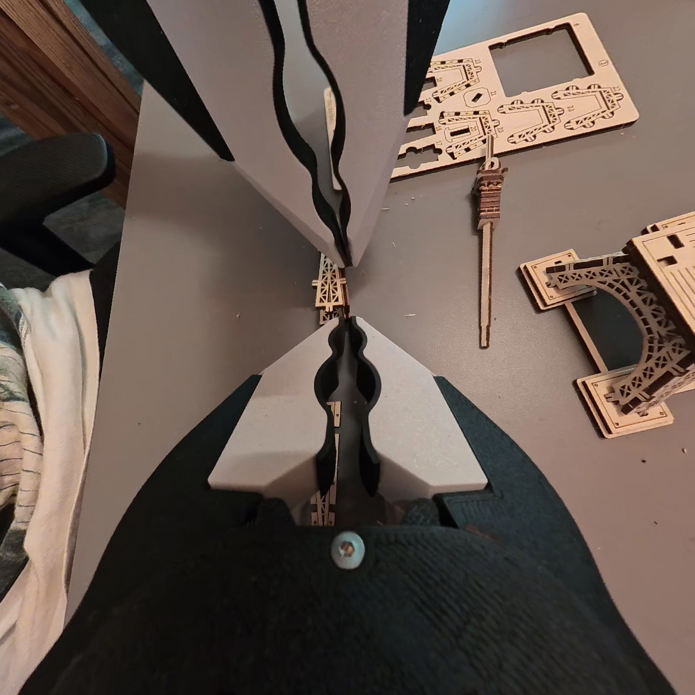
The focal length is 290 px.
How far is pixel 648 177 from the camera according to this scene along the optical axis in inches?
5.74

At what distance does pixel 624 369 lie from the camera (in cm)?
12.2

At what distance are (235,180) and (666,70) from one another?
0.843 ft

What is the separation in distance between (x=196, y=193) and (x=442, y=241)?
172 mm

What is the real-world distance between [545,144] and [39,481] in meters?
0.380

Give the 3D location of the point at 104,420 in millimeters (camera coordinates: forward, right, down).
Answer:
(168, -140, 42)

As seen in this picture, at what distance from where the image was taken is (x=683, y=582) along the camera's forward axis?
0.104 meters

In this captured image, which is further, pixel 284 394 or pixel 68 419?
pixel 68 419

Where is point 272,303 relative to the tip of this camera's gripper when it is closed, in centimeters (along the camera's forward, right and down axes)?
(1.6, -4.3, -1.1)

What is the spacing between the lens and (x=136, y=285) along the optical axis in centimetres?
19.1

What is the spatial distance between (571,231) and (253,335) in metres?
0.174

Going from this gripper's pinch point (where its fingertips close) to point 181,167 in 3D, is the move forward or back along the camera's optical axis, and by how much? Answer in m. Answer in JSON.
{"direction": "forward", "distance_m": 0.061}

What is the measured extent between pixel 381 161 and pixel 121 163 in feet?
2.844

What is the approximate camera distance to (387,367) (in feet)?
0.323

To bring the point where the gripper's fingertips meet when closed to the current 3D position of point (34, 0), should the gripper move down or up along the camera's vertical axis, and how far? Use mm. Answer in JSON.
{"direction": "up", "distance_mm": 565}

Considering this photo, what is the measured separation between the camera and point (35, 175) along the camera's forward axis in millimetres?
302

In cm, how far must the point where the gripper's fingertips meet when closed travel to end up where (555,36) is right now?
22.2

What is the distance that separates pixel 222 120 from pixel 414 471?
0.111 m

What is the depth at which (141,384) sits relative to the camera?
17.0cm

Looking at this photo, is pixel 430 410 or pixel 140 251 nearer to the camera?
pixel 430 410

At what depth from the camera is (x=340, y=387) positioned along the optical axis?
0.484ft

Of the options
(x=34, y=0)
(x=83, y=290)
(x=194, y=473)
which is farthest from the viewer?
(x=34, y=0)

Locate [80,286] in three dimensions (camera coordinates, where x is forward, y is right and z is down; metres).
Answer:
(0.282, -0.258, -0.059)

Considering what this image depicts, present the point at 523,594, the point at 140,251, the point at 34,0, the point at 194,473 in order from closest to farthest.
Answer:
1. the point at 523,594
2. the point at 194,473
3. the point at 140,251
4. the point at 34,0

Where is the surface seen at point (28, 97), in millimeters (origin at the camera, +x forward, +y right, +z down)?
(544, -595, -466)

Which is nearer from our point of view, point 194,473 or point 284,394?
point 194,473

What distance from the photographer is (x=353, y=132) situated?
91 mm
